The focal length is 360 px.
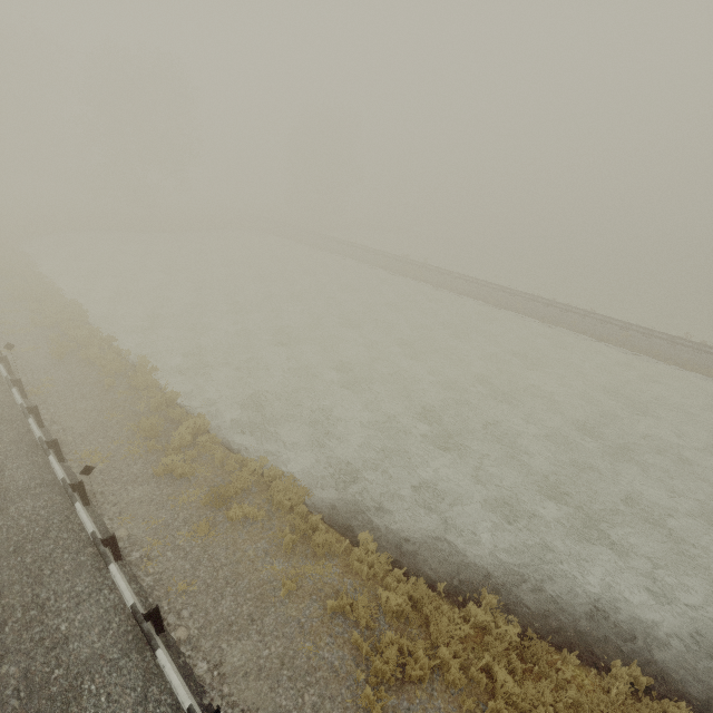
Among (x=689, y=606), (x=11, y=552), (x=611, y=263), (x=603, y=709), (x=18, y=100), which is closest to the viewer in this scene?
(x=603, y=709)

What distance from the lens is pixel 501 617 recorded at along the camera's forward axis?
790 centimetres

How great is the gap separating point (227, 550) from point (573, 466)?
1240cm

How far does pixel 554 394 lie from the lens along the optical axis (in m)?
18.5

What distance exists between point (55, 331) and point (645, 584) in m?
24.1

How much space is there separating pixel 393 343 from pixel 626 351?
54.6 ft

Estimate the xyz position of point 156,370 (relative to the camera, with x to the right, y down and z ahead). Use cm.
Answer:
(-854, 59, 1523)

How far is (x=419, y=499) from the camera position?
11.1 m

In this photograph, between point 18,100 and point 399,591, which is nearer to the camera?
point 399,591

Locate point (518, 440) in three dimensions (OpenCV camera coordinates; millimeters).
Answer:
(6632, 3441, 14586)

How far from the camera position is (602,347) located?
2548cm

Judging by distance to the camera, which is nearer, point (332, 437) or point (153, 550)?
point (153, 550)

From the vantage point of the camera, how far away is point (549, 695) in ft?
21.4

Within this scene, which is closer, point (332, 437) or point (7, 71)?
point (332, 437)

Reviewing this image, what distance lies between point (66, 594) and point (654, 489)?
17.5 metres

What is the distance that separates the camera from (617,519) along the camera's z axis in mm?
11461

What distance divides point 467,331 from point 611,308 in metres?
21.5

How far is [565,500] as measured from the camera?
11.9 m

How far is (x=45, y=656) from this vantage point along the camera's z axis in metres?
6.17

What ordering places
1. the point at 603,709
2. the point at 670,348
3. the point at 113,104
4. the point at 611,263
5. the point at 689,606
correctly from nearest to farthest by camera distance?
the point at 603,709
the point at 689,606
the point at 670,348
the point at 113,104
the point at 611,263
